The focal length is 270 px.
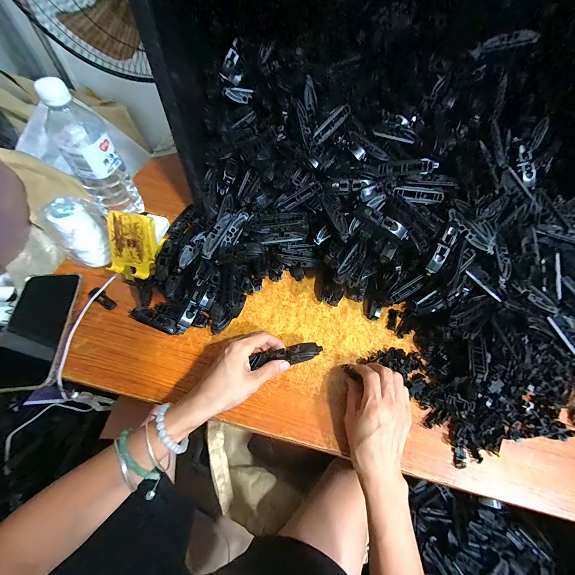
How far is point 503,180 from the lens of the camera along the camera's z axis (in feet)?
1.26

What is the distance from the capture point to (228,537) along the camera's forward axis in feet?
2.39

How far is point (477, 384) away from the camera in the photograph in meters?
0.34

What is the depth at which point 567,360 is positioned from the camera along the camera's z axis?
0.36 m

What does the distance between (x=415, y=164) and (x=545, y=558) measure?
78.6 centimetres

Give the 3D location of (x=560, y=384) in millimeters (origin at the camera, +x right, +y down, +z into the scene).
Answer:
(364, 129, 366)

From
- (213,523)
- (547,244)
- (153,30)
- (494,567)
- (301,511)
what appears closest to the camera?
(153,30)

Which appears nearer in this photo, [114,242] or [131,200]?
[114,242]

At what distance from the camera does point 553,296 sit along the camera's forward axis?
1.189 ft

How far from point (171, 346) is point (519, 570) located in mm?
765

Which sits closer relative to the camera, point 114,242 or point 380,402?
point 380,402

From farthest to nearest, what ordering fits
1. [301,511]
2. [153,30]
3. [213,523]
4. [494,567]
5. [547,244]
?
[213,523], [494,567], [301,511], [547,244], [153,30]

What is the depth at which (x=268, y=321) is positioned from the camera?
41.5 cm

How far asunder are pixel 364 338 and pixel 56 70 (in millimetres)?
1449

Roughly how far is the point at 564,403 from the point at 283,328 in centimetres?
38.2

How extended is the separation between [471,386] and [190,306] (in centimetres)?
37.7

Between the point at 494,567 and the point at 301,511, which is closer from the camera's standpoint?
the point at 301,511

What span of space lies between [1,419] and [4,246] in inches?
15.52

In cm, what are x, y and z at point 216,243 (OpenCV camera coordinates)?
(-10.1, -6.3, 39.1)

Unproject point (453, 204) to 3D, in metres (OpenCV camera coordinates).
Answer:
(0.233, -0.117, 0.387)

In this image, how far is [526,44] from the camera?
40.4 centimetres

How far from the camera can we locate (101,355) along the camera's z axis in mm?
382

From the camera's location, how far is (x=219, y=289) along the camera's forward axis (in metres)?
0.39
